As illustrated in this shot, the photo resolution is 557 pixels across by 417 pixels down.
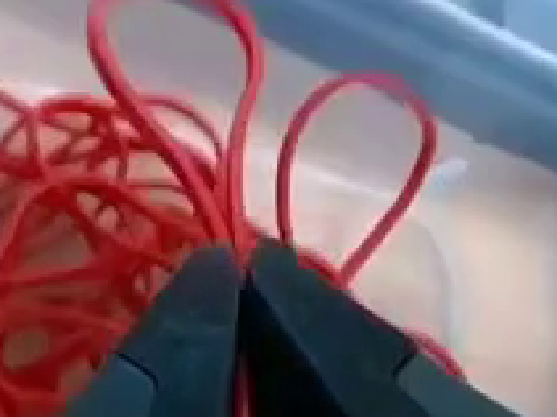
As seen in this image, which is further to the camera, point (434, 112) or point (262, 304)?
point (434, 112)

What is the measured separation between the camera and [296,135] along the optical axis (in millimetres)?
219

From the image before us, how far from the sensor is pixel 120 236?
17.8 centimetres

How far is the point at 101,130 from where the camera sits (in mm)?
187

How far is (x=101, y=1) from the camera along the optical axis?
204 millimetres

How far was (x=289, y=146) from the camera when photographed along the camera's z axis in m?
0.217

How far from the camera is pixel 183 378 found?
7.0 cm

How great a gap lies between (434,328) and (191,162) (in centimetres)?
7.8

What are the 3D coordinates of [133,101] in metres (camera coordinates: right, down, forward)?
(-0.033, -0.024, 0.187)

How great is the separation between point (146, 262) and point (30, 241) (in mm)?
25

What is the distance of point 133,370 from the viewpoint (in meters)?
0.070

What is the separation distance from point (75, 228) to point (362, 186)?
0.082 metres

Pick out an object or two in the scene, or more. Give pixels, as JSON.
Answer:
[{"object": "red rubber band", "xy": [178, 54]}]

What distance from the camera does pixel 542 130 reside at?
0.250 m

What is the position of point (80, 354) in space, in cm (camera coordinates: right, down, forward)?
(-4.0, 2.9, 16.9)

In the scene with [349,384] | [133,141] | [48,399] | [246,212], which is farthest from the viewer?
[246,212]

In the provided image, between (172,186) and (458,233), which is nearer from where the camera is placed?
(172,186)

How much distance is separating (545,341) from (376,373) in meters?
0.178
